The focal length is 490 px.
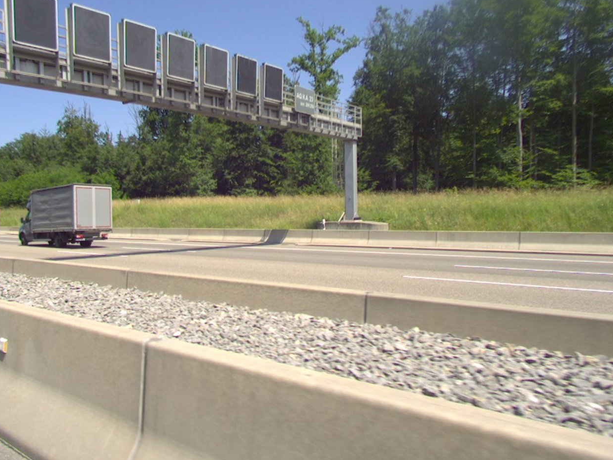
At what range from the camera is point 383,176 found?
60.3m

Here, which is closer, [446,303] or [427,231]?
[446,303]

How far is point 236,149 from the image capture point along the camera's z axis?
7516cm

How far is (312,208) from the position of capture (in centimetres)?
3641

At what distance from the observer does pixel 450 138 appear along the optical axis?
67294 millimetres

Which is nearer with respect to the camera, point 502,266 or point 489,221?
point 502,266

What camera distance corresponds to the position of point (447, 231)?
23.8 meters

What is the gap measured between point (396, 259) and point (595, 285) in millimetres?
7686

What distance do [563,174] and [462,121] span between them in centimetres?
1110

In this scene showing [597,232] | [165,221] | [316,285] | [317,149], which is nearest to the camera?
[316,285]

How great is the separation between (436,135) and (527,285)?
52155mm

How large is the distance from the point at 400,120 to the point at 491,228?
32335mm

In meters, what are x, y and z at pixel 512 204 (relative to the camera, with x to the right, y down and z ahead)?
(11.16, -1.39, 28.62)

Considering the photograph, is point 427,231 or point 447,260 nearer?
point 447,260

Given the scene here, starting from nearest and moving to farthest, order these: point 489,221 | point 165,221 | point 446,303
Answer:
point 446,303 < point 489,221 < point 165,221

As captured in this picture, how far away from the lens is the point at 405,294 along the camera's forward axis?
9.80 metres

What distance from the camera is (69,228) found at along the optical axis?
80.1 feet

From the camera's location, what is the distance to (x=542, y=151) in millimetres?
58737

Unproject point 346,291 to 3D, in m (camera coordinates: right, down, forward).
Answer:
(0.77, 1.19, 10.02)

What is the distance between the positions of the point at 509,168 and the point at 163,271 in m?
51.7

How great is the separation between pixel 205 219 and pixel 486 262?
26.0 m

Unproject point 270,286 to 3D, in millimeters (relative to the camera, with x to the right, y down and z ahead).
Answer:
(-793, 1206, 10747)

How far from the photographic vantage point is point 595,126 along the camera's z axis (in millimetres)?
57220
